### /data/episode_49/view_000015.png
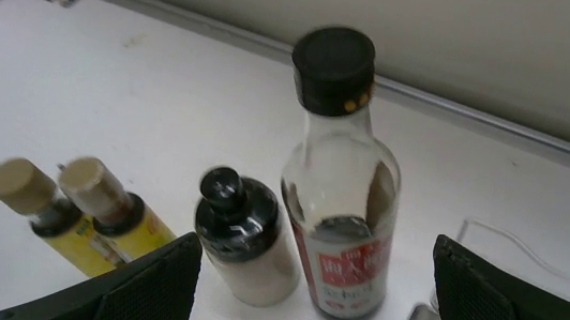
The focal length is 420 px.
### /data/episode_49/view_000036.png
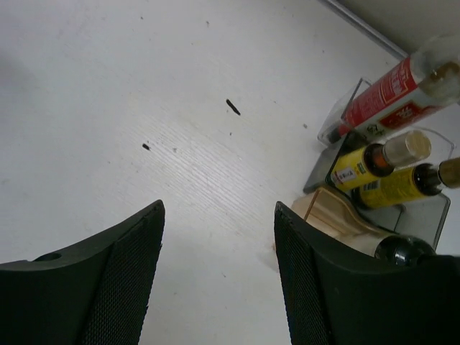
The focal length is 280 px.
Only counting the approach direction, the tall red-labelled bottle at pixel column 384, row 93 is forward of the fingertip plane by 175mm.
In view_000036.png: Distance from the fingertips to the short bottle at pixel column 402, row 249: 210mm.
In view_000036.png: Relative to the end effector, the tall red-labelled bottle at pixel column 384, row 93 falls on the right.
